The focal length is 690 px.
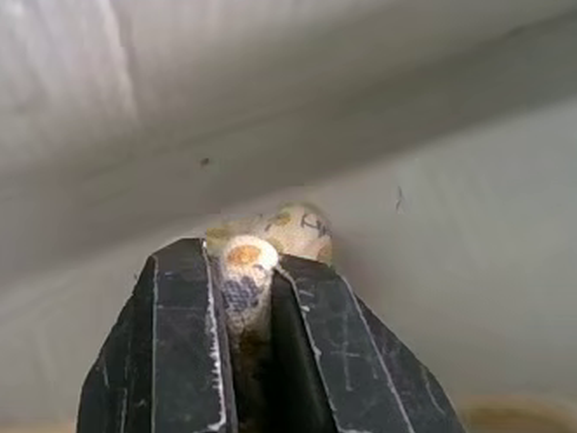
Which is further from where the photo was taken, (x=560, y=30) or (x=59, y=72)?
(x=560, y=30)

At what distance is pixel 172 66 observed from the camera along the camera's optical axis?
126 mm

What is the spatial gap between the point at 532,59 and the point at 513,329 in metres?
0.065

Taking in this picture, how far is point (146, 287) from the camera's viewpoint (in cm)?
8.3

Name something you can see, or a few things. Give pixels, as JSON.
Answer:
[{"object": "cream-white patterned shoe", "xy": [273, 233]}]

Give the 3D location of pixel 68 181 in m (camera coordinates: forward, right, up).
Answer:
(0.163, -0.054, 0.009)

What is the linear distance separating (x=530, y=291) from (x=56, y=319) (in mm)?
108

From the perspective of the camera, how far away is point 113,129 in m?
0.145

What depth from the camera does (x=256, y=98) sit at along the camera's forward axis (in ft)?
0.495

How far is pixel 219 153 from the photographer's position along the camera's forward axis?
0.545 feet

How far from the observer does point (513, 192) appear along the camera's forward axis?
0.556ft

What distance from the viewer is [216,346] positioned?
2.80 inches

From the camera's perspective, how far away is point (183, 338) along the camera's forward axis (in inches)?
2.82

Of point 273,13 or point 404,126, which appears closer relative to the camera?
point 273,13

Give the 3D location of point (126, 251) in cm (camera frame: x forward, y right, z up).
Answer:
(16.0, -3.9, -0.8)

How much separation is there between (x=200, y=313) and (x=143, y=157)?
0.095m

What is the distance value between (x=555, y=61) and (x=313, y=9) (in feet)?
0.257
